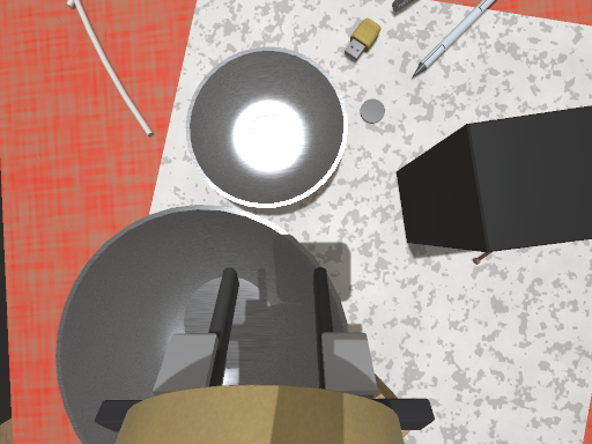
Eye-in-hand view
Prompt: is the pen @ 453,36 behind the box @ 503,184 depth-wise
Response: Yes.

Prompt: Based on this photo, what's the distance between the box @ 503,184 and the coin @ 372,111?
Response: Approximately 12.9 centimetres.

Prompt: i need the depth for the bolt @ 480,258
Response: Approximately 21.1 centimetres.

